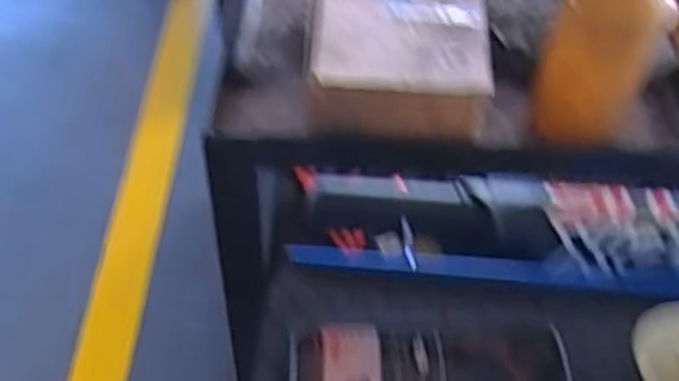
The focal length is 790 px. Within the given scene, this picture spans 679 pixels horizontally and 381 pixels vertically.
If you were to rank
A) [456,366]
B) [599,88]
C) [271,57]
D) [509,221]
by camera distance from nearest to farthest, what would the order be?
[456,366] → [509,221] → [599,88] → [271,57]

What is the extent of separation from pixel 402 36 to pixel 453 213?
223 millimetres

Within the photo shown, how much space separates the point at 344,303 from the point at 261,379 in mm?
64

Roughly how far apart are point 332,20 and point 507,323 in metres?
0.367

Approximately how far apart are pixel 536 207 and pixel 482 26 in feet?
0.776

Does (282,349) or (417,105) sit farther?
(417,105)

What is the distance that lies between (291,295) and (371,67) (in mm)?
279

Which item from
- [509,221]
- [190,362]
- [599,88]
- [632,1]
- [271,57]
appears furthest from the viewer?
[190,362]

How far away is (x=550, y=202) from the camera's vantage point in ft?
1.785

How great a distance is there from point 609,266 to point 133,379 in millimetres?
1310

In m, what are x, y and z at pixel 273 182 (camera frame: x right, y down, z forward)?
(-0.061, -0.008, 0.722)

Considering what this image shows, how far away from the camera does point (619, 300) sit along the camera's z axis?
1.509 ft

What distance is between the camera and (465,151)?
69.4 cm

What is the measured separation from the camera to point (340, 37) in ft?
2.341

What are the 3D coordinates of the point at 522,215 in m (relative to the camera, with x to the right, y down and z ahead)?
(0.126, 0.017, 0.552)

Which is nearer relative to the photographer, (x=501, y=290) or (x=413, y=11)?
(x=501, y=290)

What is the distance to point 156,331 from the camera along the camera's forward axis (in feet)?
5.375

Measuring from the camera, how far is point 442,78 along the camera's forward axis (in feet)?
2.258

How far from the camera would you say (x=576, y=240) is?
542 mm

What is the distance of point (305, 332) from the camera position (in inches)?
17.44

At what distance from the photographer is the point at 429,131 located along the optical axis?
0.727 metres

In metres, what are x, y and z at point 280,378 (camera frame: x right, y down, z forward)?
(-0.033, 0.104, 0.434)

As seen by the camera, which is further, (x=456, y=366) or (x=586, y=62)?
(x=586, y=62)
